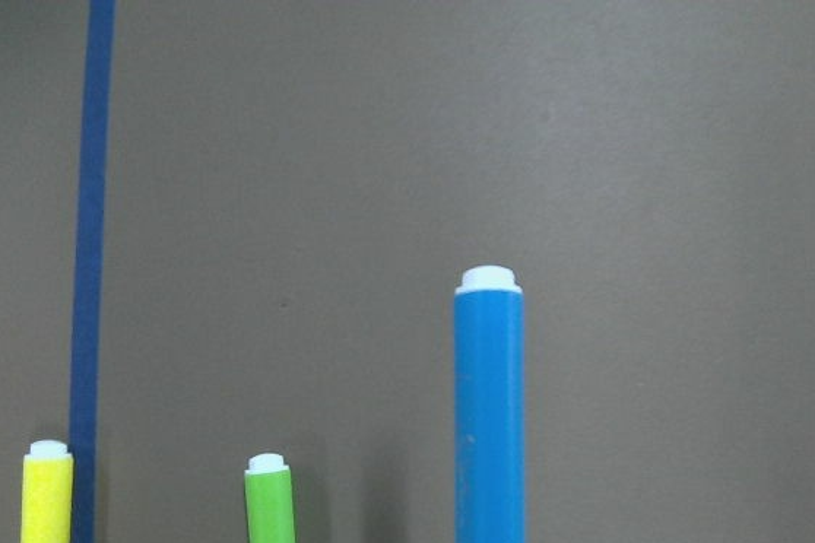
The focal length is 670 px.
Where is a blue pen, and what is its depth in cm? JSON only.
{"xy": [487, 299], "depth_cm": 13.9}
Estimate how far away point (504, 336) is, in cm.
13.9
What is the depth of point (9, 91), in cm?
26.3
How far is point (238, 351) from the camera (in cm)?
25.1
